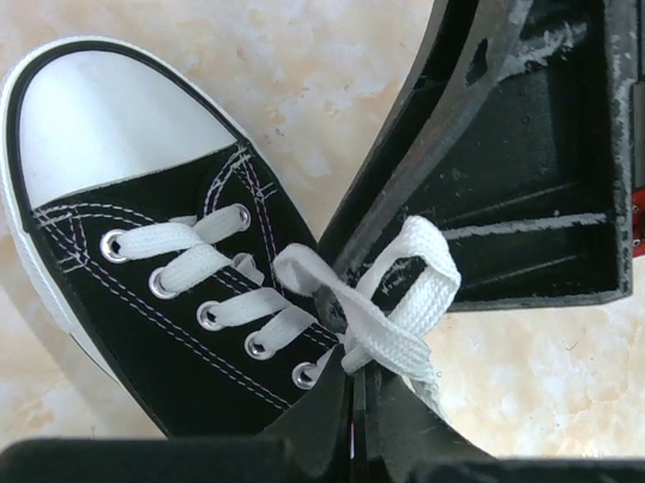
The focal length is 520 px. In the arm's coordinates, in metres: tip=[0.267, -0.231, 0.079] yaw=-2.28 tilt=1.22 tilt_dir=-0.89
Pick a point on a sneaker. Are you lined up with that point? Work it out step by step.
Sneaker: at (154, 216)
Where the gripper would land, going straight down: (362, 355)
Gap right in the image ≈ -0.059 m
Gap up in the image ≈ 0.041 m
Image right, in the arm's axes = (cos(yaw), sin(yaw)) = (cos(-2.28), sin(-2.28)) = (-0.651, -0.759)
Image up, in the arm's axes = (-sin(yaw), cos(yaw)) = (0.759, -0.651)
Move = gap right × image right + gap up × image up = -0.059 × (-0.651, -0.759) + 0.041 × (0.759, -0.651) = (0.070, 0.018) m
Goal = tip + move = (0.267, -0.231) + (0.070, 0.018) = (0.337, -0.213) m
Distance to move = √(0.070² + 0.018²) = 0.072 m
Lined up (within 0.02 m)? 0.072 ≥ 0.02, so no
